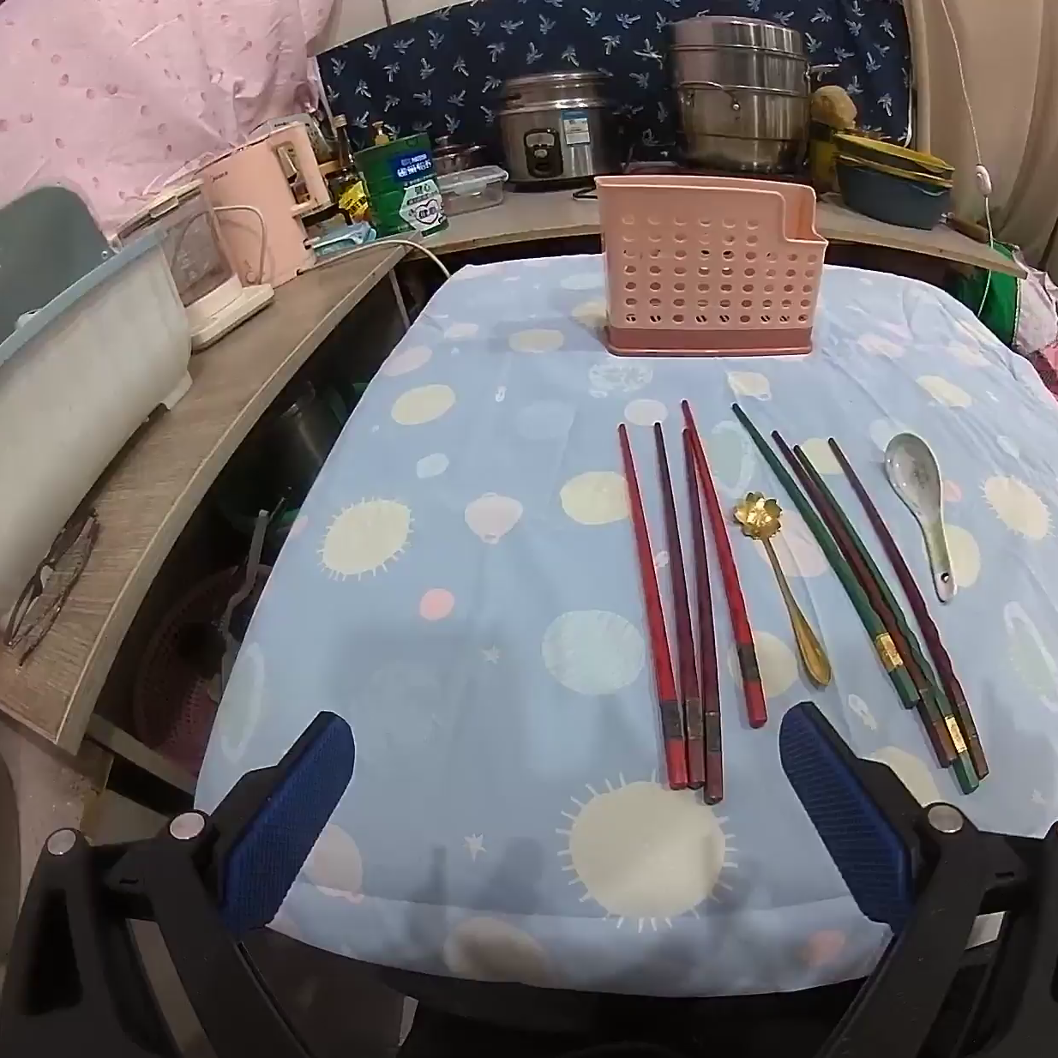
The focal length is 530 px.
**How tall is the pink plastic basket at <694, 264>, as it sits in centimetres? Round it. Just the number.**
14

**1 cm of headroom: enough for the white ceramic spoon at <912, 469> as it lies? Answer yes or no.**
No.

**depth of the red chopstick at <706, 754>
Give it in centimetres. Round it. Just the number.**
21

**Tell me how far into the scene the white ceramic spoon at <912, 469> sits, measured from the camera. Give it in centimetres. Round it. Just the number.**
29

